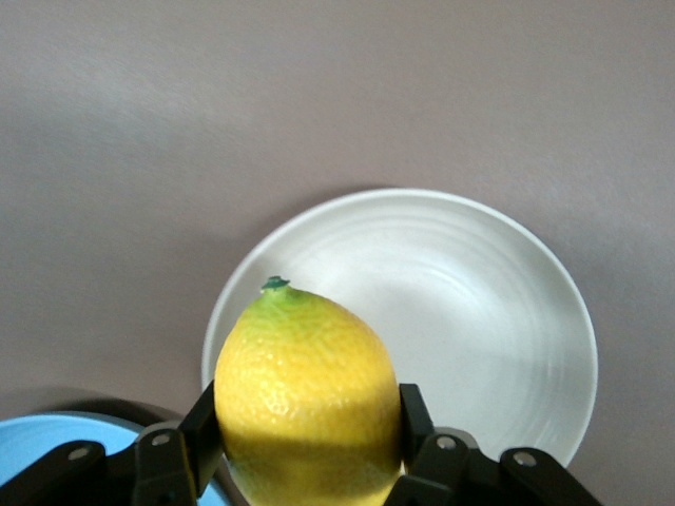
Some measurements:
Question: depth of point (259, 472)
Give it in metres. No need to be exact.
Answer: 0.12 m.

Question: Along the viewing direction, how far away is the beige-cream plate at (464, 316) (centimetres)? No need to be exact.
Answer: 21 cm.

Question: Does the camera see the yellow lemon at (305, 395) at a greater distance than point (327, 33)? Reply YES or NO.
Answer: NO.

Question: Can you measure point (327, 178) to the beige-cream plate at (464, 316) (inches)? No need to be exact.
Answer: 4 in.

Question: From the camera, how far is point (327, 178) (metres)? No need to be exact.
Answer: 0.21 m.

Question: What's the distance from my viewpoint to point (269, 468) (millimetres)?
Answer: 119 mm.

